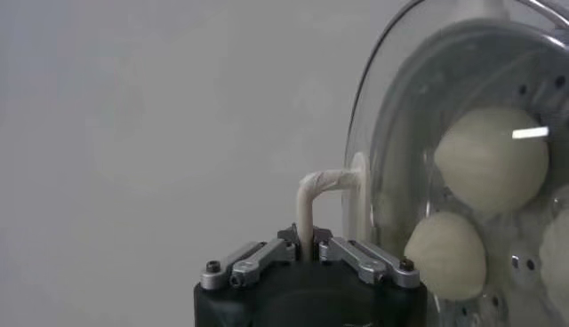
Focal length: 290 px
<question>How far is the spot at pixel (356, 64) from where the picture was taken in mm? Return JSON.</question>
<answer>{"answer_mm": 492}</answer>
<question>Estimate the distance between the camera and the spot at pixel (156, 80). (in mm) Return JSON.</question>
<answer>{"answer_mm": 468}</answer>
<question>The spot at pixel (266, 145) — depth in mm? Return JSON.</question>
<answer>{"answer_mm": 478}</answer>
